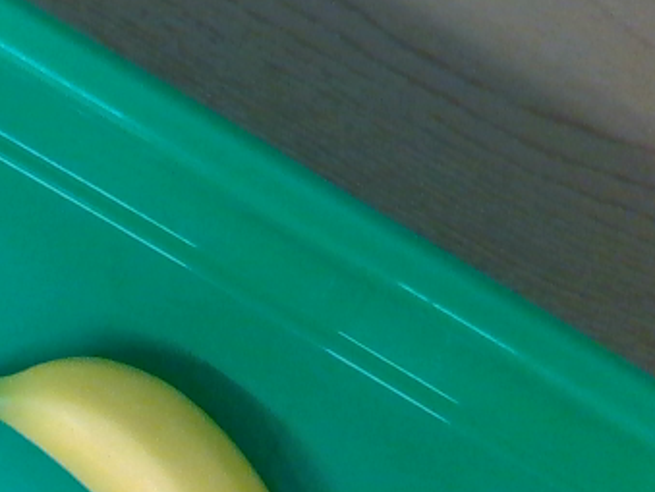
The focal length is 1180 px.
[request] closer one? the spot at pixel (221, 37) / the green plastic bin at (288, 234)
[reply] The green plastic bin at (288, 234)
[request] The spot at pixel (194, 423) — depth?
[reply] Approx. 32.9 cm
[request] The green plastic bin at (288, 234) and the spot at pixel (331, 330): distance?
[reply] Approx. 12.7 cm
[request] Depth to the spot at pixel (493, 120), please.
[reply] Approx. 36.4 cm
